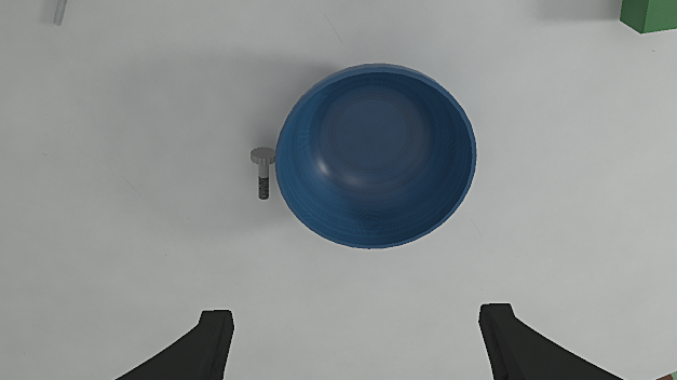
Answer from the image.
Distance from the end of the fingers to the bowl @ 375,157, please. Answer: Around 276 millimetres to the bowl @ 375,157.
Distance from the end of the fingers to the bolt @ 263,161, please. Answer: Around 266 millimetres to the bolt @ 263,161.
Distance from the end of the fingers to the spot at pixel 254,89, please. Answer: Around 276 millimetres to the spot at pixel 254,89.
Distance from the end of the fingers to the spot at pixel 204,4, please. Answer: Around 283 millimetres to the spot at pixel 204,4.
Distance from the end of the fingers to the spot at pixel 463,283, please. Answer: Around 356 millimetres to the spot at pixel 463,283.
